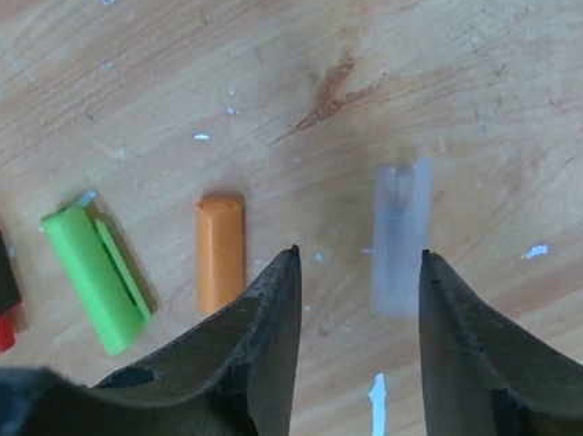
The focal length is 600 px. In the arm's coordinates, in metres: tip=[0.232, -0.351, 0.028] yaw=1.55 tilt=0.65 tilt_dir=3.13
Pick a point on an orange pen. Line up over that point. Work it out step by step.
Orange pen: at (217, 211)
Where the gripper would land: (362, 246)
Error right in the picture ≈ -0.038 m
Error up in the picture ≈ 0.011 m
Picture right, in the arm's axes = (cos(yaw), sin(yaw)) = (cos(1.55), sin(1.55)) = (0.021, 1.000)
Picture up, in the arm's axes = (-sin(yaw), cos(yaw)) = (-1.000, 0.021)
Move = error right * picture right + error up * picture up = -0.038 * (0.021, 1.000) + 0.011 * (-1.000, 0.021) = (-0.012, -0.038) m
New position = tip + move = (0.232, -0.351) + (-0.012, -0.038) = (0.220, -0.389) m
Length of the move = sqrt((-0.012)^2 + (-0.038)^2) = 0.040 m
Already lined up (within 0.02 m)? 0.040 >= 0.02, so no
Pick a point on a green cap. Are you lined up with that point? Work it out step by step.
Green cap: at (80, 235)
Where the gripper would land: (362, 246)
Error right in the picture ≈ -0.074 m
Error up in the picture ≈ 0.004 m
Picture right, in the arm's axes = (cos(yaw), sin(yaw)) = (cos(1.55), sin(1.55)) = (0.021, 1.000)
Picture up, in the arm's axes = (-sin(yaw), cos(yaw)) = (-1.000, 0.021)
Move = error right * picture right + error up * picture up = -0.074 * (0.021, 1.000) + 0.004 * (-1.000, 0.021) = (-0.006, -0.074) m
New position = tip + move = (0.232, -0.351) + (-0.006, -0.074) = (0.226, -0.425) m
Length of the move = sqrt((-0.006)^2 + (-0.074)^2) = 0.074 m
Lined up (within 0.02 m)? 0.074 >= 0.02, so no
